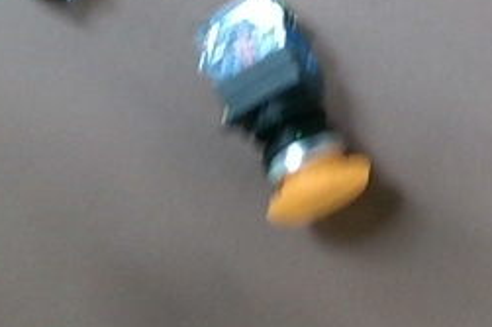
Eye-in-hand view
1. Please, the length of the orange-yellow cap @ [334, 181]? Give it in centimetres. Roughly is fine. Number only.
4
